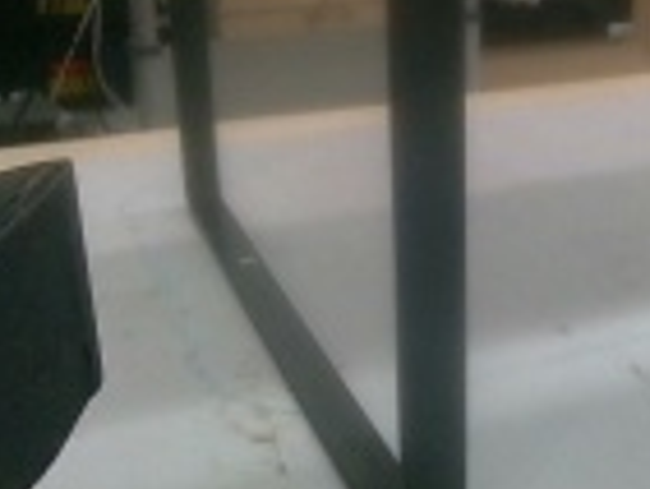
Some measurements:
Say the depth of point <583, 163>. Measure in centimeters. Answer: 37.5 centimeters
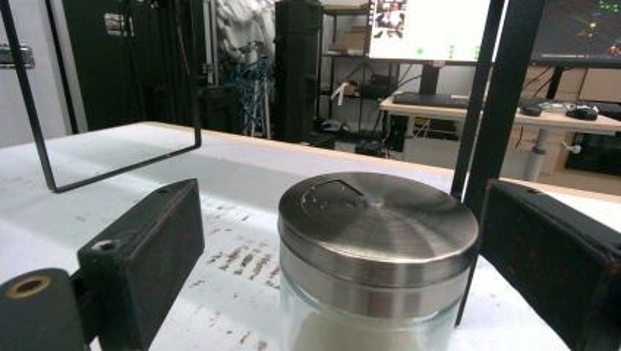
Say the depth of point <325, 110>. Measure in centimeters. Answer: 340.5 centimeters
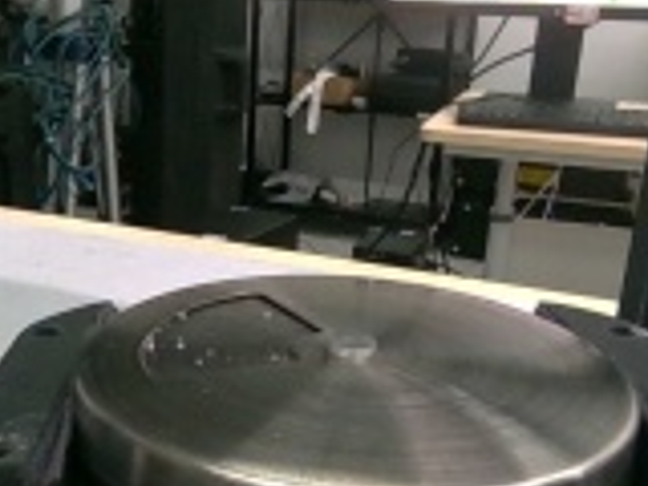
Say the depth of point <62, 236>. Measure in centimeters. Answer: 48.7 centimeters
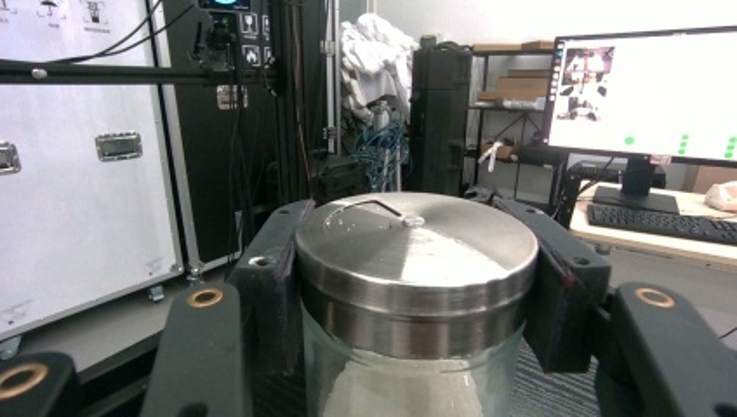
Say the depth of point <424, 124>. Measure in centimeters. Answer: 218.6 centimeters
